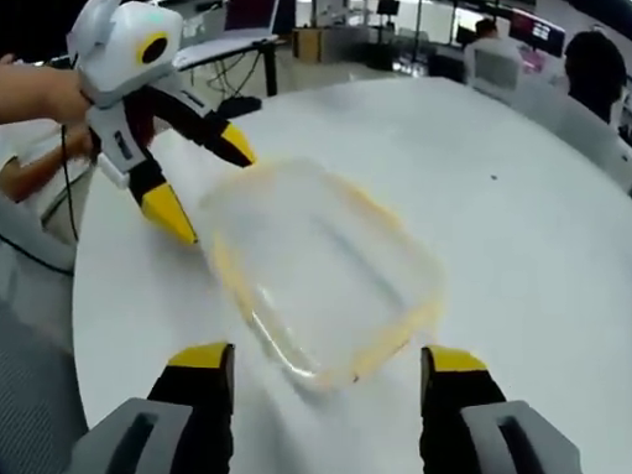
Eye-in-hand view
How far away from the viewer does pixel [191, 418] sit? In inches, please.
about 2in
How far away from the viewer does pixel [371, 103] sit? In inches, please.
about 21in
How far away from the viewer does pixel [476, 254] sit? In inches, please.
about 9in
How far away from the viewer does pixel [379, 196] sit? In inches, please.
about 12in
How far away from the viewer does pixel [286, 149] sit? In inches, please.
about 15in
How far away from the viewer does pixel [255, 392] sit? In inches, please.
about 6in
